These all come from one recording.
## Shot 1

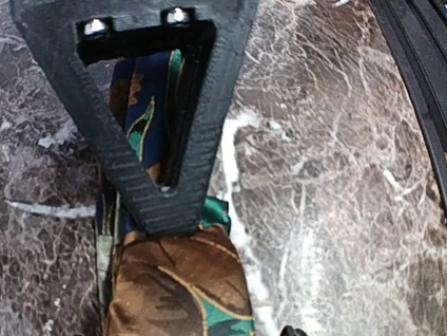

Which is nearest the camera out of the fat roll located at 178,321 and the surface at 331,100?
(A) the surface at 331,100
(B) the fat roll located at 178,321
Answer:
B
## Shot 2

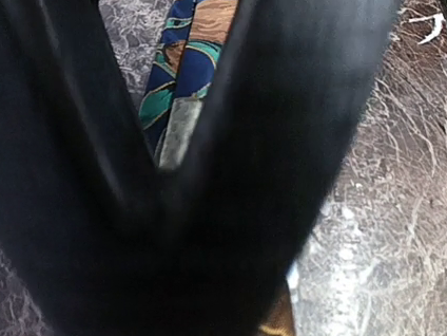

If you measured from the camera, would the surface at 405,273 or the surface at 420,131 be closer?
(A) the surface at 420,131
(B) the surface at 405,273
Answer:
B
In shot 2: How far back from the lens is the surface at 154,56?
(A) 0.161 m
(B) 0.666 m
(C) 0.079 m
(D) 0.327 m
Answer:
A
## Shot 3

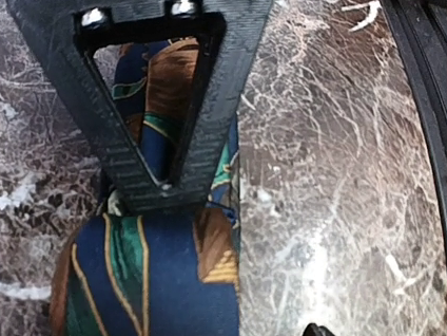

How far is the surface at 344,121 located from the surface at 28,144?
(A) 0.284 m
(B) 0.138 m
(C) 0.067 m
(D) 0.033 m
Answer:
B
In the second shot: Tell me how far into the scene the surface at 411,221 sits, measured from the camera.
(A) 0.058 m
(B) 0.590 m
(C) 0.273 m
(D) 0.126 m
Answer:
D
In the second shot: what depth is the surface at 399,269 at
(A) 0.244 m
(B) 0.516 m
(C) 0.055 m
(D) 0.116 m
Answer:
D
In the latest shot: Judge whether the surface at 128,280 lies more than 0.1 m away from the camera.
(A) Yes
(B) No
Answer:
B
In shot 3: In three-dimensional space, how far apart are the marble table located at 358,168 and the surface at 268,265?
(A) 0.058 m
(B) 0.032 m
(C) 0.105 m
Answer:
A
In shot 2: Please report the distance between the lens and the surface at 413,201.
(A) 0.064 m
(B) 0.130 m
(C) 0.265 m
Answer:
B
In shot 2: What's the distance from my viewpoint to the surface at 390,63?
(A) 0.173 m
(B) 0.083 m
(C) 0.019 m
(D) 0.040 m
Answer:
A
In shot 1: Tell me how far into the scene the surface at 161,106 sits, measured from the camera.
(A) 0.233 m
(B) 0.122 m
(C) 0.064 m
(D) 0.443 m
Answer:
B
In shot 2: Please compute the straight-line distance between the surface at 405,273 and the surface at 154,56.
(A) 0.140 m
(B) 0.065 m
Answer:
A
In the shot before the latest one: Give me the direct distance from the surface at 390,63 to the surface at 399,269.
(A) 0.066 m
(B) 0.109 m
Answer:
B
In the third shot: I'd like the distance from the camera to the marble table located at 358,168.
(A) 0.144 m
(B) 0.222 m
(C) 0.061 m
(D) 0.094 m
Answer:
A
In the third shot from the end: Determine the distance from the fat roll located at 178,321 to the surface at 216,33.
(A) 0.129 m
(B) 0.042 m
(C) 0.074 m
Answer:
C
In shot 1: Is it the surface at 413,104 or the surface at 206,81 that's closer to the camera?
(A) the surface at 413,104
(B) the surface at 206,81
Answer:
B
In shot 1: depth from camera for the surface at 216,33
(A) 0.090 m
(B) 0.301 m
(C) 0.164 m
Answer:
A
